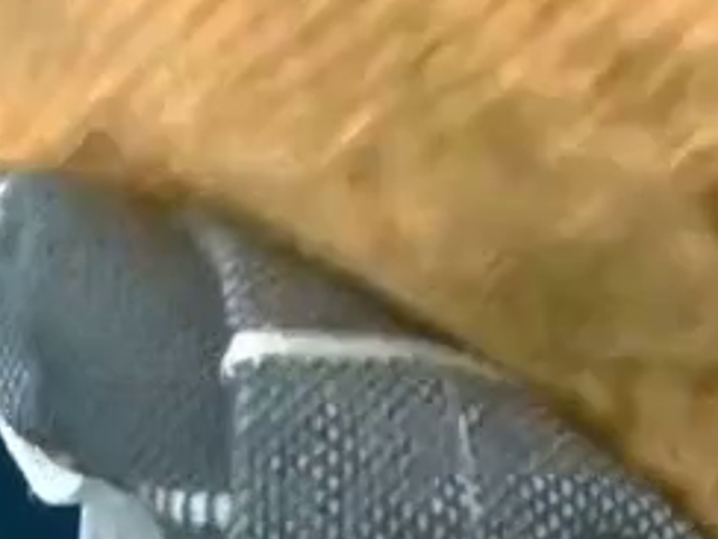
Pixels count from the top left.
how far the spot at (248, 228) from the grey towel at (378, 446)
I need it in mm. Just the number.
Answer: 18
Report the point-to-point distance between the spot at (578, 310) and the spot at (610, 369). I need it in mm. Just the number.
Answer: 6
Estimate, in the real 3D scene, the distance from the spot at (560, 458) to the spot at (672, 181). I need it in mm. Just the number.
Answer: 20
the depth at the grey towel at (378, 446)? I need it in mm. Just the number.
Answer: 66
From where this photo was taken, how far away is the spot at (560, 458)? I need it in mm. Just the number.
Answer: 70
